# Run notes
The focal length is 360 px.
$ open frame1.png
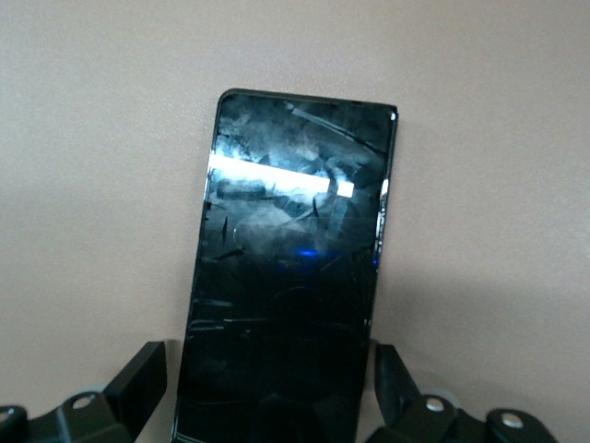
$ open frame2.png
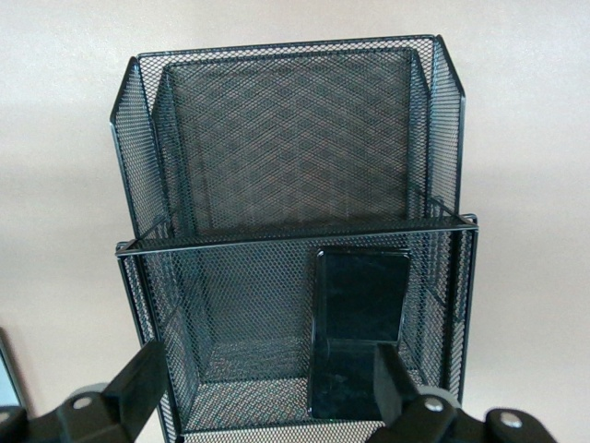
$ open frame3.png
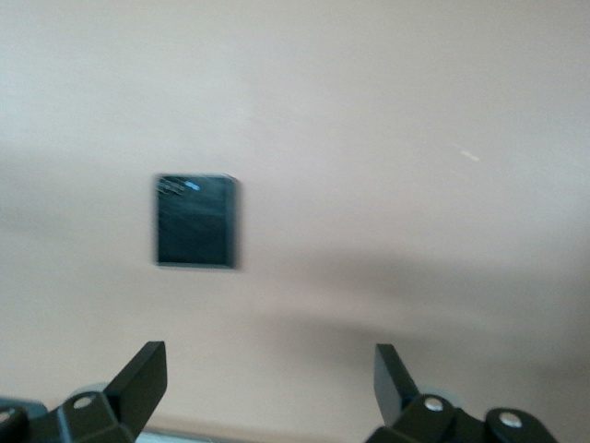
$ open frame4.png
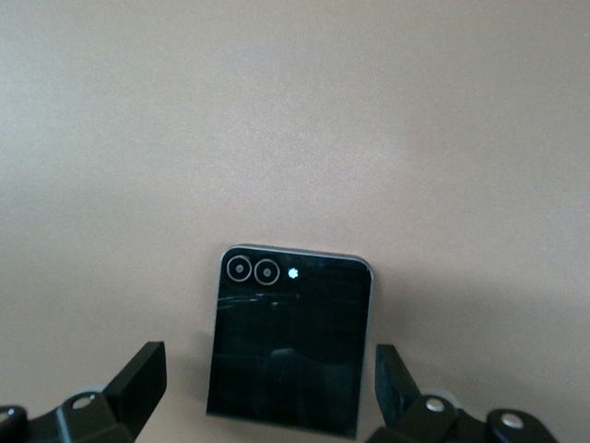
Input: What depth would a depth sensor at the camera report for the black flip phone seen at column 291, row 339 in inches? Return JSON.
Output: {"result_in": 6.7}
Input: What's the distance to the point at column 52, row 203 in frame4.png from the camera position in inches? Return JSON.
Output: {"result_in": 7.8}
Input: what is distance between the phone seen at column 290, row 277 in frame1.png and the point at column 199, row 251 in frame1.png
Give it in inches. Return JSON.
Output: {"result_in": 1.5}
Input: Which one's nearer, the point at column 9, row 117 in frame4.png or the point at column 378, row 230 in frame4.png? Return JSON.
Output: {"result": "point at column 378, row 230 in frame4.png"}
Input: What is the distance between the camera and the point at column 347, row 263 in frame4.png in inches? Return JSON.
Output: {"result_in": 6.6}
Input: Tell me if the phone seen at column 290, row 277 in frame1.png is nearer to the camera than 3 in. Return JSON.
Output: {"result": false}
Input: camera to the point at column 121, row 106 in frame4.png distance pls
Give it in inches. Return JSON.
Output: {"result_in": 7.6}
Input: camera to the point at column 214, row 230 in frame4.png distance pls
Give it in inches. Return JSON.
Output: {"result_in": 7.3}
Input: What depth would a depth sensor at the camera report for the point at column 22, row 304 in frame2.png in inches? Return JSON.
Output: {"result_in": 16.6}
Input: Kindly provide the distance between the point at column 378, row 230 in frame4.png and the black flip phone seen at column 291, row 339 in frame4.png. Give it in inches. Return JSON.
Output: {"result_in": 2.7}
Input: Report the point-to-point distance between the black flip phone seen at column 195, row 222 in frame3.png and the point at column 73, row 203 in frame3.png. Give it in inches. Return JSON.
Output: {"result_in": 4.8}
